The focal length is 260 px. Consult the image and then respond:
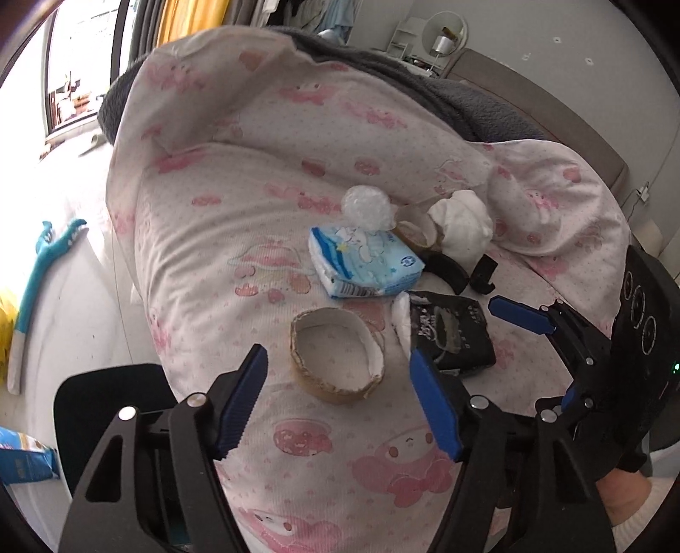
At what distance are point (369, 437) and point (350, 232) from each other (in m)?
0.141

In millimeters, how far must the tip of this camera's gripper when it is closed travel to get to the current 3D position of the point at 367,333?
21

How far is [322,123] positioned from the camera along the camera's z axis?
0.256 meters

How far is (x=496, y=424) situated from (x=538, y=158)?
38.7cm

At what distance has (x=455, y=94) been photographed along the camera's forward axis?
0.343 meters

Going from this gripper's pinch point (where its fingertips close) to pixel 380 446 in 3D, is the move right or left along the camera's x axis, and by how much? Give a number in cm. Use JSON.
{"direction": "right", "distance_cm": 2.3}

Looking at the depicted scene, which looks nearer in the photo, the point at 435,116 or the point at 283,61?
the point at 283,61

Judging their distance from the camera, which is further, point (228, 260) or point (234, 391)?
point (228, 260)

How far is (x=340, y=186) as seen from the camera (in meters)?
0.285

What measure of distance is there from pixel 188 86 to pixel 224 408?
0.288 metres

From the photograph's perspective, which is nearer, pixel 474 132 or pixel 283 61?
pixel 283 61

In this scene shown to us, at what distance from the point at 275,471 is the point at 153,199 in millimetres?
252

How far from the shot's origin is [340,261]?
0.563 ft

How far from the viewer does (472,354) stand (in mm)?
148

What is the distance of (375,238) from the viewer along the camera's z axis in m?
0.201

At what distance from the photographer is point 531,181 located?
0.298 m

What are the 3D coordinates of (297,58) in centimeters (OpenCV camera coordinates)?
(-4.9, -27.5, 23.2)

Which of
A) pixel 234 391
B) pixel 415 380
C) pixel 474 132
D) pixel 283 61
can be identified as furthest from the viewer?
pixel 474 132

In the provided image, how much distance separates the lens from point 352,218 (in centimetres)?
19.3

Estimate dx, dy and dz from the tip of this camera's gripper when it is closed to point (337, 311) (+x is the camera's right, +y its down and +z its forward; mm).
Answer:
(0, -18, 15)

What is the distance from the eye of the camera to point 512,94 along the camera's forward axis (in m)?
1.180

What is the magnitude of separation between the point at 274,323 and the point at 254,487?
9.8cm

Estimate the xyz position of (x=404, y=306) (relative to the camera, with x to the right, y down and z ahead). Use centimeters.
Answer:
(4.2, 1.5, 15.9)

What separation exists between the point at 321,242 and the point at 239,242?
6.1cm

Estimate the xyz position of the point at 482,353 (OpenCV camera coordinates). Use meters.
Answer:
(0.097, 0.048, 0.151)

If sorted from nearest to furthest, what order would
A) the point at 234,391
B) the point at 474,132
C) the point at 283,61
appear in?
the point at 234,391, the point at 283,61, the point at 474,132

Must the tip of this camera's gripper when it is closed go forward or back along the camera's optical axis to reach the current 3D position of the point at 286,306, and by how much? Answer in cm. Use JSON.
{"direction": "forward", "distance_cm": 2.6}
